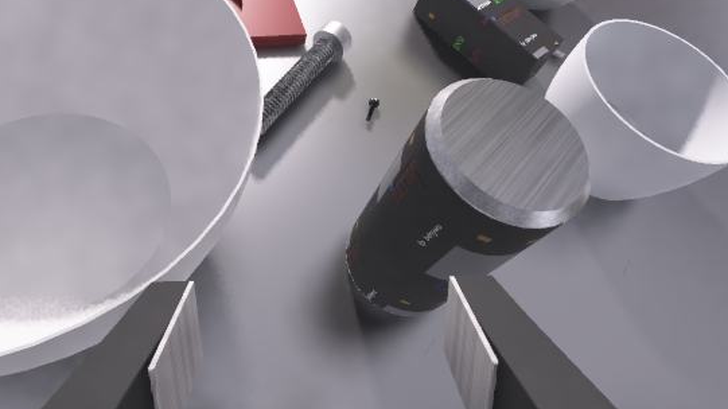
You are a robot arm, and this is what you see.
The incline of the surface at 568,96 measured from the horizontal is 85°.
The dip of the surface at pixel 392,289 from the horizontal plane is 90°.
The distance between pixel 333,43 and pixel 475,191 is 0.199m.
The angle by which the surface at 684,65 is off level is 88°.
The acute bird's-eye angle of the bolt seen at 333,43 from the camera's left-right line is 61°.
